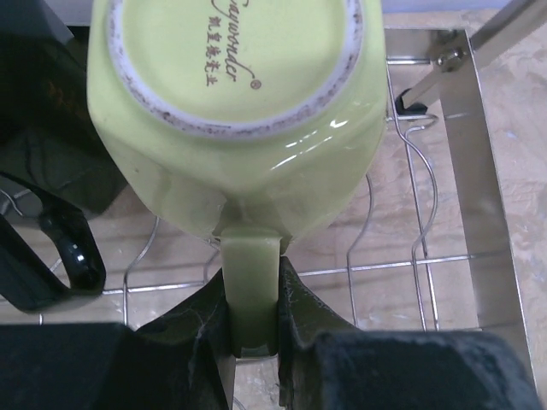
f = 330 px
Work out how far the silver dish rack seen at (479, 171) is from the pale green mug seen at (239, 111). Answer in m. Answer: 0.154 m
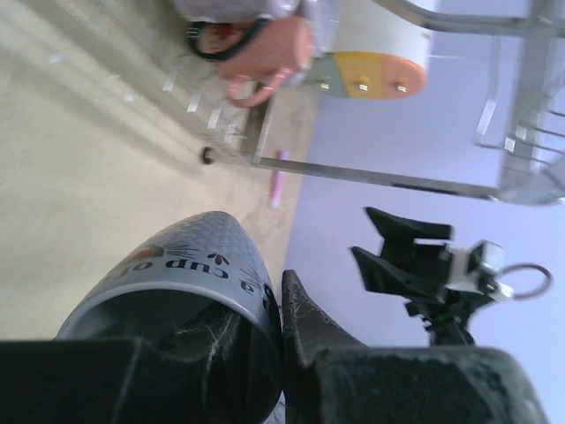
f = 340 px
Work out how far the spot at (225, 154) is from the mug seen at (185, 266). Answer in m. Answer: 0.353 m
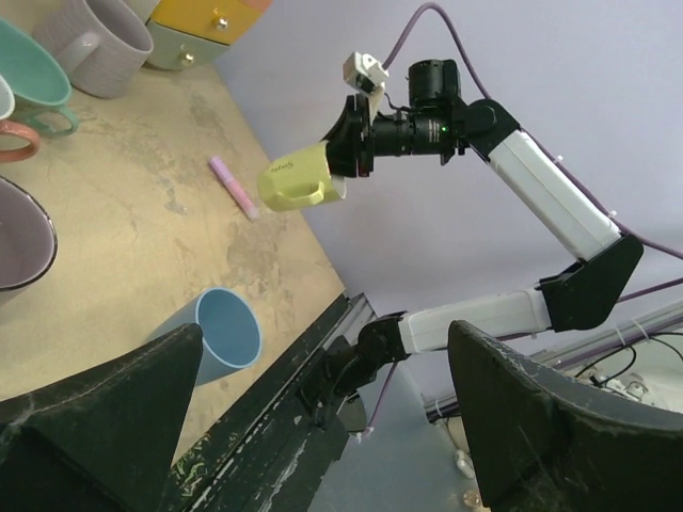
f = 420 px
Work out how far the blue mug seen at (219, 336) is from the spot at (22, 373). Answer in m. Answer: 0.157 m
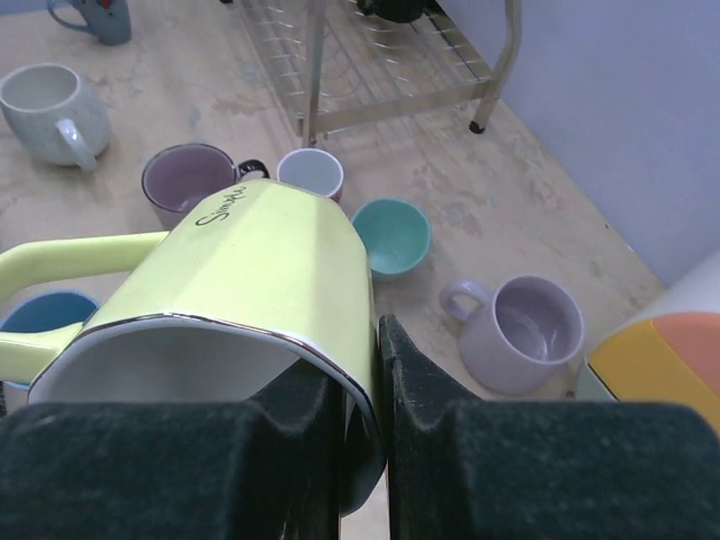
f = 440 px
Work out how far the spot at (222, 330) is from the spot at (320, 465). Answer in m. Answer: 0.036 m
